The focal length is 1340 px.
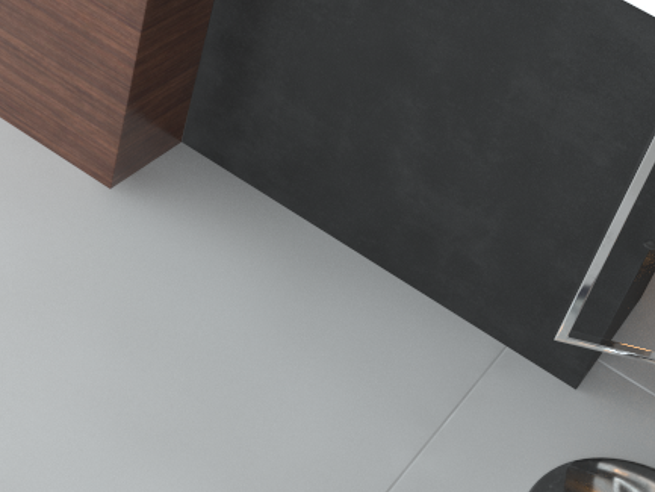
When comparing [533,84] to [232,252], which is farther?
[232,252]

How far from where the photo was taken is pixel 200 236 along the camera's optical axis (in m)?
2.03

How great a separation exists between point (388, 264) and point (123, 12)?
55 centimetres

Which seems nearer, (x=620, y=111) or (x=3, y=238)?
(x=620, y=111)

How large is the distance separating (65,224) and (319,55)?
17.5 inches

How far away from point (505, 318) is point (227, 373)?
43 cm

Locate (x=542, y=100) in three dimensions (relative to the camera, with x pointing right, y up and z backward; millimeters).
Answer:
(288, 195, -1774)

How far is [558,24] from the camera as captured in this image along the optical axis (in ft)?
5.59

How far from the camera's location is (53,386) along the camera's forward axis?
1753 mm

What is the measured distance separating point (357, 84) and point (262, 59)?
0.17m

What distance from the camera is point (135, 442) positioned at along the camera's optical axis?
1.72 meters

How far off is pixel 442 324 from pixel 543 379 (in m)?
0.17

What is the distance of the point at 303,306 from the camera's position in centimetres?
197

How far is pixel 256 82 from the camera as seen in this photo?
6.67 ft

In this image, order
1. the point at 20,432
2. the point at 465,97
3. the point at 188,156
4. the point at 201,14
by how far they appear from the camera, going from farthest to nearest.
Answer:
the point at 188,156 > the point at 201,14 > the point at 465,97 > the point at 20,432

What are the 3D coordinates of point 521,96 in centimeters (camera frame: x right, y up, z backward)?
(26, 20, -179)

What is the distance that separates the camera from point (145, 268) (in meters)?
1.95

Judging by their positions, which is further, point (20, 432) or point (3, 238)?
point (3, 238)

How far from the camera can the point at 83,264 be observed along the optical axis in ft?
6.32

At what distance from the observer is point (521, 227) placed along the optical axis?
189cm

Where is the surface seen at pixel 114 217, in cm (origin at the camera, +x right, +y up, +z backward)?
(-32, 4, -201)

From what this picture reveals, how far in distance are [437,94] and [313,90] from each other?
212 mm

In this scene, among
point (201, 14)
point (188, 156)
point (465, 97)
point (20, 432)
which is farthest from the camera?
point (188, 156)
